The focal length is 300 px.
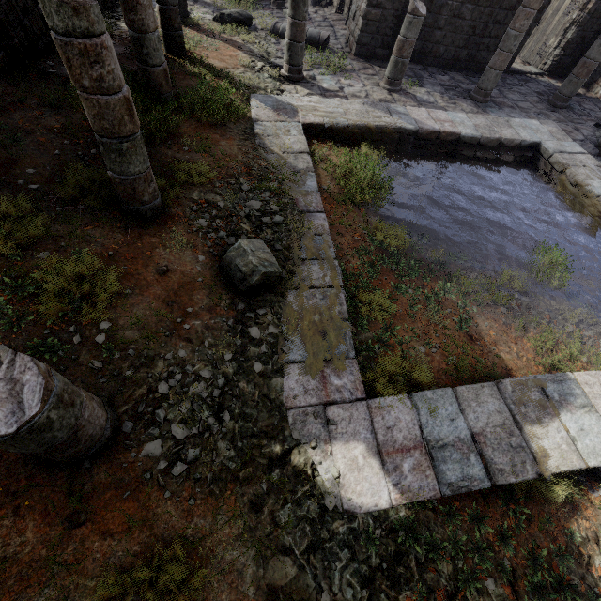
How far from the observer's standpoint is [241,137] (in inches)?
281

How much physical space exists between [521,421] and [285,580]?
3.60 metres

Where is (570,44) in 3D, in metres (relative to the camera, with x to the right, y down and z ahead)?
(11.21, -10.62, 12.48)

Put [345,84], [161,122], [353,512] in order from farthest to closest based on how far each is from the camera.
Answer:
[345,84]
[161,122]
[353,512]

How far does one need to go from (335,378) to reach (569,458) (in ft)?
10.5

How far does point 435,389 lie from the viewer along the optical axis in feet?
15.0

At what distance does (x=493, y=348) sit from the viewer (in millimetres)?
5246

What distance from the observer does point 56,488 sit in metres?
2.83

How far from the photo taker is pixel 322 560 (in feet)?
10.4

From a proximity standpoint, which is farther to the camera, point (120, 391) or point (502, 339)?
point (502, 339)

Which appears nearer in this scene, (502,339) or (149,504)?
(149,504)

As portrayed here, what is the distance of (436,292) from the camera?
579 centimetres

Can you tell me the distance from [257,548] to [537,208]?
32.6 ft

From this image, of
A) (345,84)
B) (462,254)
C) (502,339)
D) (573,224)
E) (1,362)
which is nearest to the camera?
(1,362)

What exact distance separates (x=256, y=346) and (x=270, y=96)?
7.38 meters

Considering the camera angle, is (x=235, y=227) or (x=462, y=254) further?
(x=462, y=254)

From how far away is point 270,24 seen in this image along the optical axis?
12.2m

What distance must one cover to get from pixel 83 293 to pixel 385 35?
13.6 metres

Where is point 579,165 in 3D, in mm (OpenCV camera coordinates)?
(7881, -3801, 8477)

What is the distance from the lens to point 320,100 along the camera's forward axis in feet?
27.5

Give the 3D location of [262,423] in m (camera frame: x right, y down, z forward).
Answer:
(-0.48, 1.53, 3.76)

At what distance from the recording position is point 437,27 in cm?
1140

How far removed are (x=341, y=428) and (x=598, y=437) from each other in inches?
141
